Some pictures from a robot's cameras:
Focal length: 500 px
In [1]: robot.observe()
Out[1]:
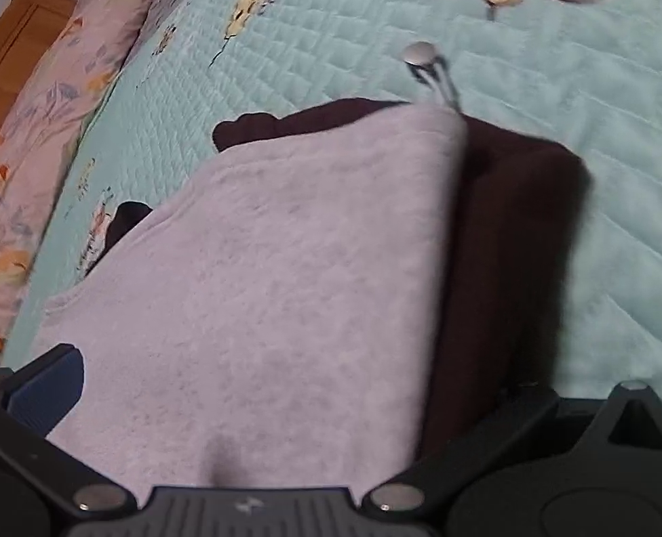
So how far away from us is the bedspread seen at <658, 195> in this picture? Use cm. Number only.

10.7

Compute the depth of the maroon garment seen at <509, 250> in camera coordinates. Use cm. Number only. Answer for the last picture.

10.9

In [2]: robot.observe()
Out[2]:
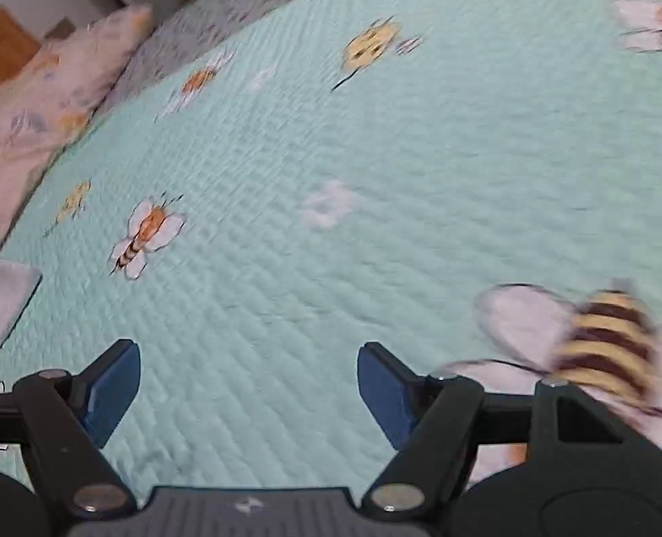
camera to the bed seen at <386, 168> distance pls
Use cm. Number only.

38.9

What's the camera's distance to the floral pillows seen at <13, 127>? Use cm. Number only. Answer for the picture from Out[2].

108.7

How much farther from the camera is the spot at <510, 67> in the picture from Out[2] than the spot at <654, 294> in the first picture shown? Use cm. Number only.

28.2

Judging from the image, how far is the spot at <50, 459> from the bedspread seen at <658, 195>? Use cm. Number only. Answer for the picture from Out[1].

13.6

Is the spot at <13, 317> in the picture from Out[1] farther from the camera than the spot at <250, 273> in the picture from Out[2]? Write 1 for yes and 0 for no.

1

